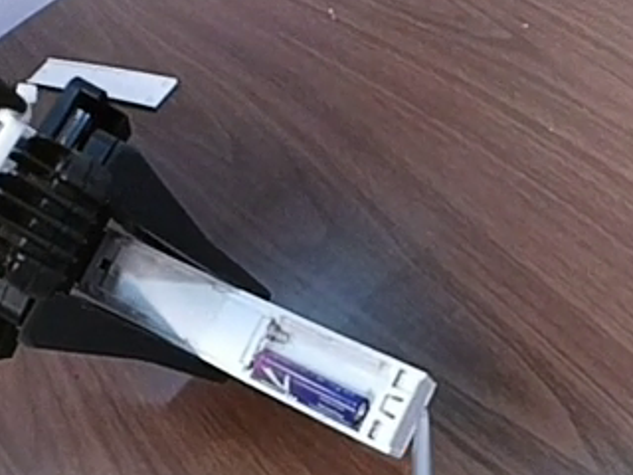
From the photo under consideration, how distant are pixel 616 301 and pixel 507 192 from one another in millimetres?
86

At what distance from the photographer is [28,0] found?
610mm

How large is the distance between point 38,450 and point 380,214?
8.62 inches

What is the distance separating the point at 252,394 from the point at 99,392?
0.08 metres

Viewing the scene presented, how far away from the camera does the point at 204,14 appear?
0.52 m

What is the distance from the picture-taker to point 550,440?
26.5 cm

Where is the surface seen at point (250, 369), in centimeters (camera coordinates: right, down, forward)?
(-2.3, 4.5, 23.0)

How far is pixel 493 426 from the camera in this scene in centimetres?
27.5

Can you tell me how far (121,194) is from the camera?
219mm

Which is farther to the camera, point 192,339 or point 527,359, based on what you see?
point 527,359

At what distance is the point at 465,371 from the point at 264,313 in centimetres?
10.8

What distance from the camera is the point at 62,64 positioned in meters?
0.53

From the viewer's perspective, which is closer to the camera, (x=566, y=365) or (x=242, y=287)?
(x=242, y=287)

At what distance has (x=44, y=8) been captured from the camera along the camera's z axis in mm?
607

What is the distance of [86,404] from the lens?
326mm

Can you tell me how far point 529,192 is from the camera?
0.35 metres

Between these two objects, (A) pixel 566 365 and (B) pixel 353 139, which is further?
(B) pixel 353 139

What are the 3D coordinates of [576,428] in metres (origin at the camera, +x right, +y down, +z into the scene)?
(0.111, 0.081, 0.265)

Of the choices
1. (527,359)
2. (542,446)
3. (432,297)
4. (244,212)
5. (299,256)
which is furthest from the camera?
(244,212)

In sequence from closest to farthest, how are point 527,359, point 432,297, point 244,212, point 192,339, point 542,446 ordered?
point 192,339 < point 542,446 < point 527,359 < point 432,297 < point 244,212

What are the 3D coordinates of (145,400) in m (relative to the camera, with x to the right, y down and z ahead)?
(-0.086, 0.079, 0.320)

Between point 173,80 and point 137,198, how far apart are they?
271 millimetres

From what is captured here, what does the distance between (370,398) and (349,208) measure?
0.17 m
